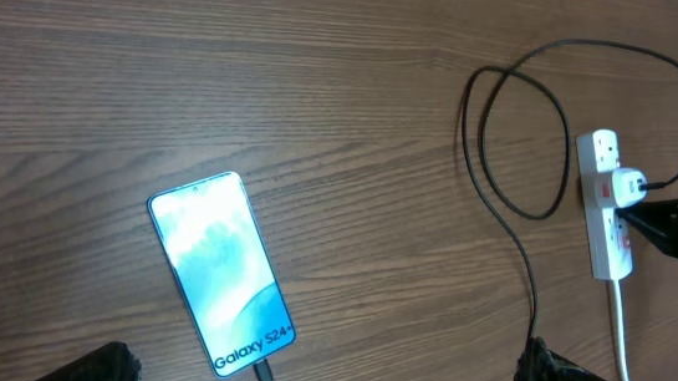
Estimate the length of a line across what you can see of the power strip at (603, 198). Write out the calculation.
Actual size ≈ 20.4 cm
Edge pixels: (595, 131), (614, 280)
Size in the image = sqrt((614 - 595)^2 + (280 - 131)^2) = 150 px
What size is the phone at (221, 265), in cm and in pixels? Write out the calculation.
Actual size ≈ 15.6 cm
Edge pixels: (190, 183), (257, 360)
Size in the image = sqrt((257 - 190)^2 + (360 - 183)^2) = 189 px
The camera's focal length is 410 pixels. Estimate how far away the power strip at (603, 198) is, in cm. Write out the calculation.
Distance = focal length * actual size / size in the image = 410 * 20.4 / 150 = 55.8 cm
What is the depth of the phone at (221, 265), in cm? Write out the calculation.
Distance = focal length * actual size / size in the image = 410 * 15.6 / 189 = 33.8 cm
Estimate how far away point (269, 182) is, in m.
0.360
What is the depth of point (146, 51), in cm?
31.8
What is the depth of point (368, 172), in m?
0.407
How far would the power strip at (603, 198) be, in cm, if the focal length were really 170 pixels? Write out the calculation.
Distance = focal length * actual size / size in the image = 170 * 20.4 / 150 = 23.1 cm
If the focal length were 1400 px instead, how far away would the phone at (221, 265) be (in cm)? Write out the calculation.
Distance = focal length * actual size / size in the image = 1400 * 15.6 / 189 = 115.6 cm
